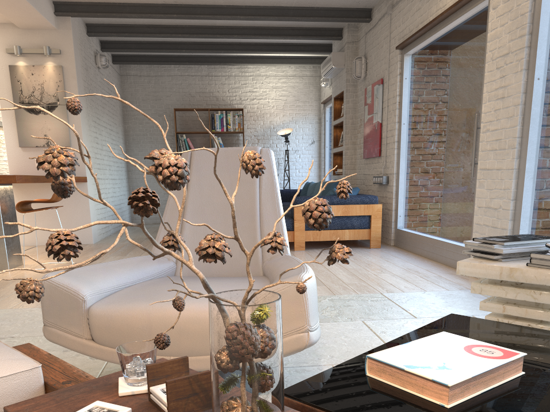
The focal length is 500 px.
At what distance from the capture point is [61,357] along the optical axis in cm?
240

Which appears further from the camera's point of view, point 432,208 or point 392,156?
point 392,156

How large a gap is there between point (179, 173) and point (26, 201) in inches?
196

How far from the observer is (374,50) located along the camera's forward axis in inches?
281

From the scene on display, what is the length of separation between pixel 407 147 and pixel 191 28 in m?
3.81

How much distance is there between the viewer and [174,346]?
5.53ft

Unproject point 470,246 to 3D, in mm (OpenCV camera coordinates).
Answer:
(856, 178, 2200)

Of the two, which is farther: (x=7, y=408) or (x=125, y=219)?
(x=125, y=219)

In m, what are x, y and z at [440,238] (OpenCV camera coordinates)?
(1.70, 0.33, 5.14)

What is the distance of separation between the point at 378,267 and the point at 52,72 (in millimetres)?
4968

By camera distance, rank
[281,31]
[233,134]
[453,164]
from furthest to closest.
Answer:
[233,134], [281,31], [453,164]

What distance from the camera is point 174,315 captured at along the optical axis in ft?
5.51

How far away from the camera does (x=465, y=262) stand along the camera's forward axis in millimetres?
2057

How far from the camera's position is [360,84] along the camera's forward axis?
25.6 feet

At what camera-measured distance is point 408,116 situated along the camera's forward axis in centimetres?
614

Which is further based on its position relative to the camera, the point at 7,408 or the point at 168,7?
the point at 168,7

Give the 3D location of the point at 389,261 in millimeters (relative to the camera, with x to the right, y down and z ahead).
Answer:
(1190, 568, 5179)

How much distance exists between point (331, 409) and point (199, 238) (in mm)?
1438

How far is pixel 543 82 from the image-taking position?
3643 millimetres

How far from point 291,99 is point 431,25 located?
5498mm

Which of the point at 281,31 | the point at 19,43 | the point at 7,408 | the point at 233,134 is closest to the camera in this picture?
the point at 7,408

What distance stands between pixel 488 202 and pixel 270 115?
699 cm

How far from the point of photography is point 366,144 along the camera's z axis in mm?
7343
